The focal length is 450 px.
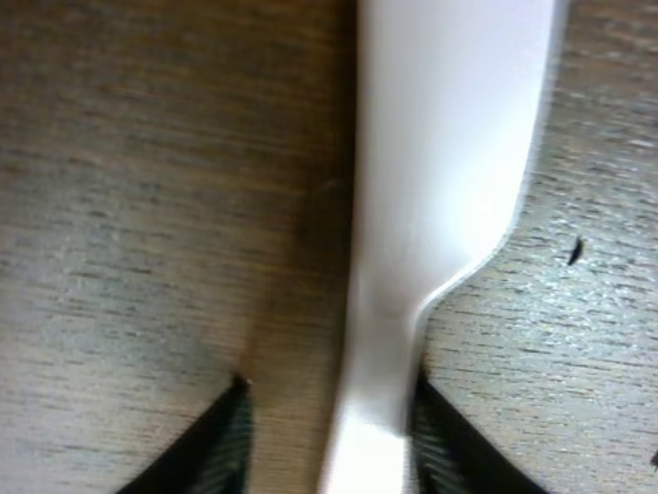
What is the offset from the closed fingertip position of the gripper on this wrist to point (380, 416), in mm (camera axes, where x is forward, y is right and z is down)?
(1, 11, 3)

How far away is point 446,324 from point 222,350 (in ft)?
0.140

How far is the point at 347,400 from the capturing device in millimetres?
93

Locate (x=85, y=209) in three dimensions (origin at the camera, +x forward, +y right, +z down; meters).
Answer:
(0.066, -0.036, -0.006)

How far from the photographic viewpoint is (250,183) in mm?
64

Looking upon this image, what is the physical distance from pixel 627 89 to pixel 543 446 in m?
0.089

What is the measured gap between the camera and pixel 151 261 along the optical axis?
0.238 ft

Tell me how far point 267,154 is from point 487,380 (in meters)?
0.066

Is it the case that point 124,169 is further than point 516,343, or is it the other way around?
point 516,343

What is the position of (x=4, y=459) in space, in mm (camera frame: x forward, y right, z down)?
(114, -83, 54)

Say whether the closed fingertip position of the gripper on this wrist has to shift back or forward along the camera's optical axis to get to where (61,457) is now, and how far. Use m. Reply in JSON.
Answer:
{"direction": "forward", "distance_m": 0.018}

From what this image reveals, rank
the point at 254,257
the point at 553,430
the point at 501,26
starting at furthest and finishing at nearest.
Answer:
the point at 553,430
the point at 254,257
the point at 501,26

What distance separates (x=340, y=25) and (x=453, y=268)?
40mm

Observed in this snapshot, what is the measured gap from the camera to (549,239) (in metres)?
0.069

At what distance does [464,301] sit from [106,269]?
61 mm

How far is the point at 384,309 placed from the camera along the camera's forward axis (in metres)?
0.077

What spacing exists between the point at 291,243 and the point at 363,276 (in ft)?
0.043

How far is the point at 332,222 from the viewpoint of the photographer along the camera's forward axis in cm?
6.8

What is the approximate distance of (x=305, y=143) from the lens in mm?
60

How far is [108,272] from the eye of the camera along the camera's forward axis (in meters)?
0.074

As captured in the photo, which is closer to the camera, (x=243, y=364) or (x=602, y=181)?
(x=602, y=181)

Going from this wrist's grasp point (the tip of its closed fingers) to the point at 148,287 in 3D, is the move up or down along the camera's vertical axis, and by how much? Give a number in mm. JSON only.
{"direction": "up", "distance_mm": 27}

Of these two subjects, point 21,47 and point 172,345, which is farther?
point 172,345

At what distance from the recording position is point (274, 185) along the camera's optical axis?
0.064 meters

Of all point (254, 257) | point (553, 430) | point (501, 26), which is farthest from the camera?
point (553, 430)

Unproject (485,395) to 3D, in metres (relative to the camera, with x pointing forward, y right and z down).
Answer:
(0.095, 0.034, 0.032)

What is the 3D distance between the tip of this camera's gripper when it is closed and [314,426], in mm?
11
